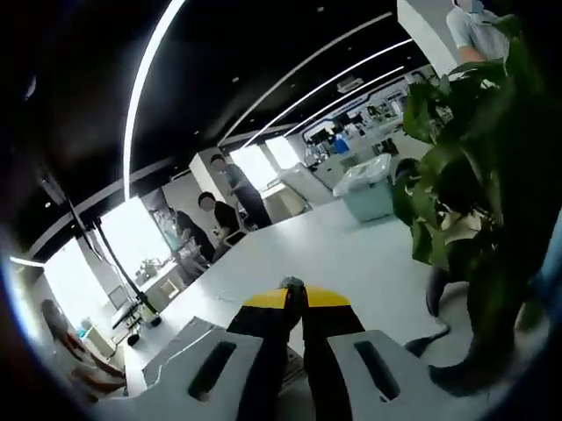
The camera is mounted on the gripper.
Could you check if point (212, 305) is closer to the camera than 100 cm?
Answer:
Yes
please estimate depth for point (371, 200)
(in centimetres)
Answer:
Maybe 49.6 cm.
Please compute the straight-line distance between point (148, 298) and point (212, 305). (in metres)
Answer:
It comes to 1.967 m.
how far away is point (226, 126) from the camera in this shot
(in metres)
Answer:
Somewhere near 4.050 m.
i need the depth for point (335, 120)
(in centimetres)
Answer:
Approximately 530.3 cm.
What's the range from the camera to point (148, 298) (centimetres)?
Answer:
Close to 157.0 cm.
